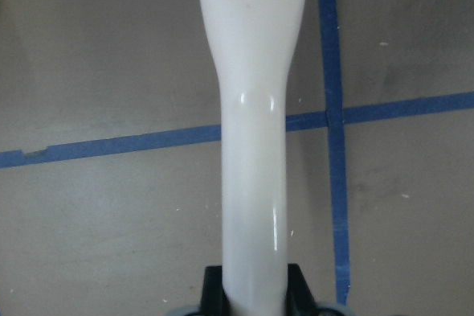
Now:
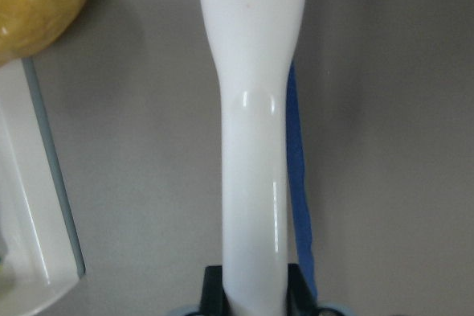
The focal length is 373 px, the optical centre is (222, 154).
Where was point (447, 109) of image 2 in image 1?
out of view
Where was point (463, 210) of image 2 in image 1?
[55, 10]
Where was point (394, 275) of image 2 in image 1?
[0, 84]
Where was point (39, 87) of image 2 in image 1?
out of view
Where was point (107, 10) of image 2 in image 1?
out of view
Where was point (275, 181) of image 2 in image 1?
moved
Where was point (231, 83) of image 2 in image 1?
moved
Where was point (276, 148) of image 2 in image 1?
moved
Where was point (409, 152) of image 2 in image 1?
out of view
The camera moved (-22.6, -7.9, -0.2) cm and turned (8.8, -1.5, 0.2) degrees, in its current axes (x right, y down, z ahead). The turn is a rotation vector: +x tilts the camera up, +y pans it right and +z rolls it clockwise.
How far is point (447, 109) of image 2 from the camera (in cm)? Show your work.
In image 1: out of view, so can't triangulate
Depth by eye ≈ 20.8 cm
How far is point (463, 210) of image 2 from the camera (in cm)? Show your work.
In image 1: (55, 10)
Lens distortion: small
Corrected for the turn = (55, 10) rotated by (-8.8, 1.5, -0.2) degrees = (73, 74)
Shift in x = 73 − 463 = -390 px
Pixels from centre = 73 − 222 = -149 px
Depth = (focal length × move right − pixels from centre × move ahead) ÷ shift = (373 × (-22.6) − (-149) × (-0.2)) ÷ (-390) = (-8429.8 − 29.8) ÷ (-390) = -8459.6 ÷ (-390) = 21.7 cm
